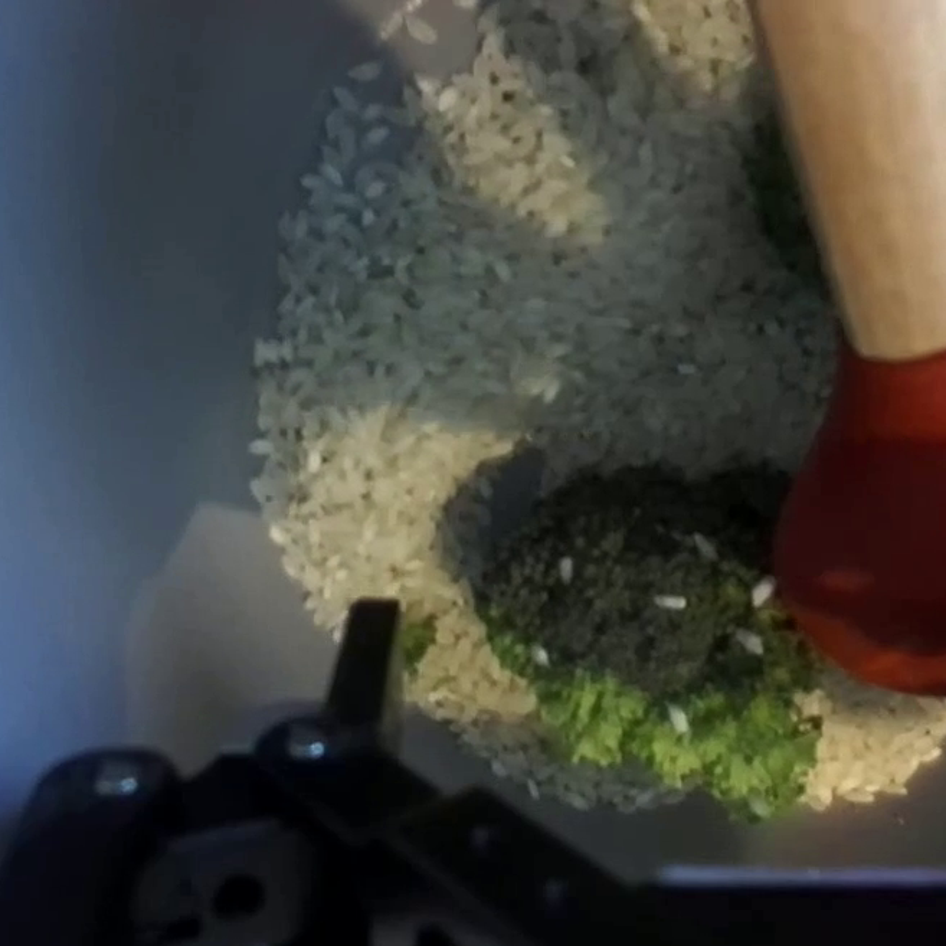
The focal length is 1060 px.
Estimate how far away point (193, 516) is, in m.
0.17
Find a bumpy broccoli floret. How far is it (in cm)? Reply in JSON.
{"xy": [664, 667], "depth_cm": 17.2}
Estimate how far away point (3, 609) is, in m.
0.11
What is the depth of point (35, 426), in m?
0.12
